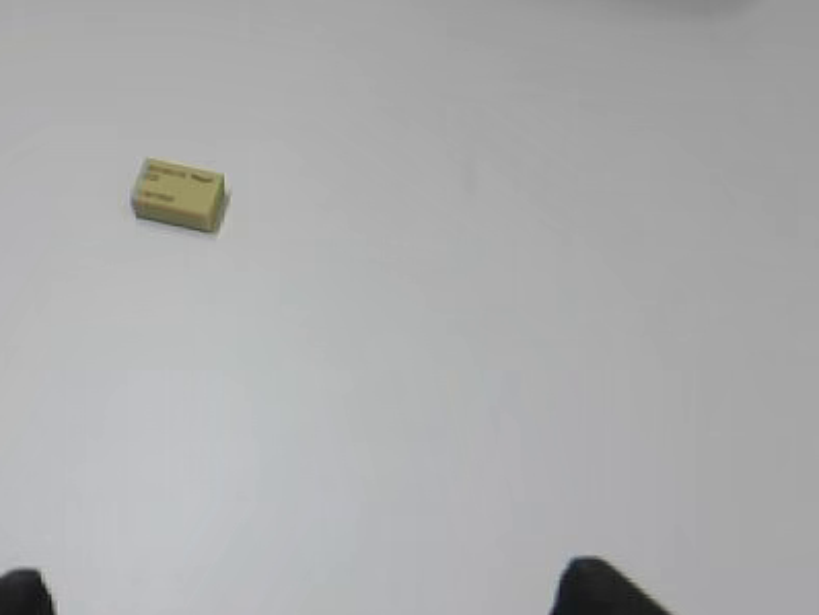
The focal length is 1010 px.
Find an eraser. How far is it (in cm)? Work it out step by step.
Position in the image: (175, 192)
Endpoints: (136, 185), (223, 204)
Size in the image = sqrt((223 - 136)**2 + (204 - 185)**2) = 89 px
Actual size ~ 3.4 cm
Distance from the camera = focal length * actual size / size in the image = 1010 * 3.4 / 89 = 38.6 cm
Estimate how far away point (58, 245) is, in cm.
38.7
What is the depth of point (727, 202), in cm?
39.6
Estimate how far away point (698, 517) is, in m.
0.34
